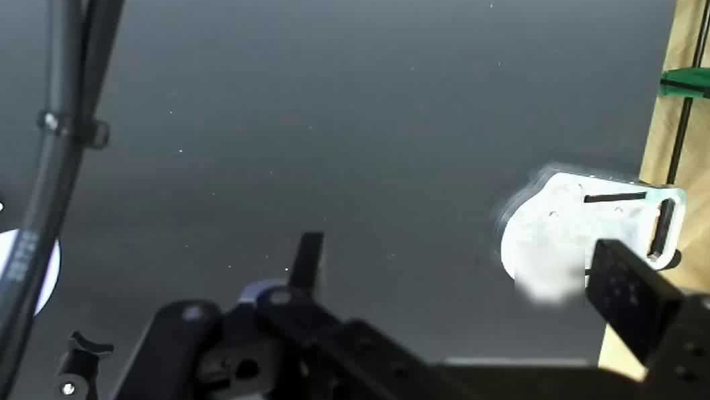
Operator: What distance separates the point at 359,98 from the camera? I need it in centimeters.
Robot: 56.7
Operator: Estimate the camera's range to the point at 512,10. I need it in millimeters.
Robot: 571
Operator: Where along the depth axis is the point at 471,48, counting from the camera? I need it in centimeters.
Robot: 57.7
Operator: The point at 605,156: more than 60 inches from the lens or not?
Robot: Nope.
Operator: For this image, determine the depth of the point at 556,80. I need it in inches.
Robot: 24.2
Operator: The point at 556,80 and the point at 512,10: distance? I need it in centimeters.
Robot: 10.8
